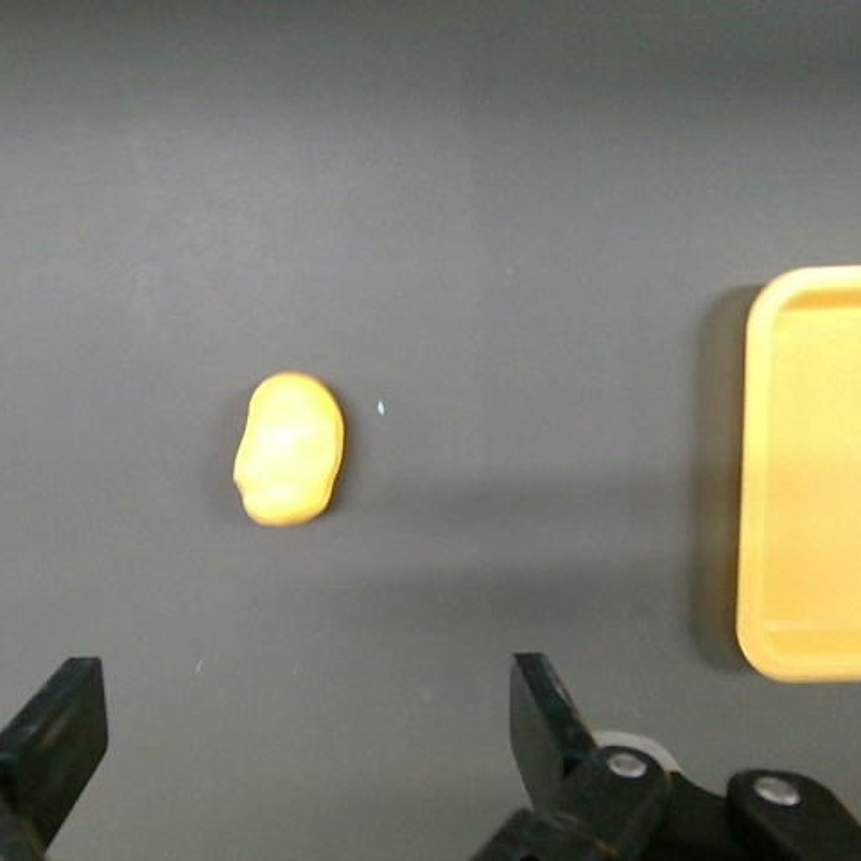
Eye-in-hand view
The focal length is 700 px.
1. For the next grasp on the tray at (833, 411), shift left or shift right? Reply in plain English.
To center on the tray at (833, 411), the arm must translate right.
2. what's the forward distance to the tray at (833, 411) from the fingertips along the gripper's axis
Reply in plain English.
The tray at (833, 411) lies ahead of the gripper tips, along the gripper axis, by 294 mm.
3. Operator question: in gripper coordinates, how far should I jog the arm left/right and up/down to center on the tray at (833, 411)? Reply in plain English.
To center the tray at (833, 411) on the tool axis, the gripper moves 324 mm to the right and 54 mm up.
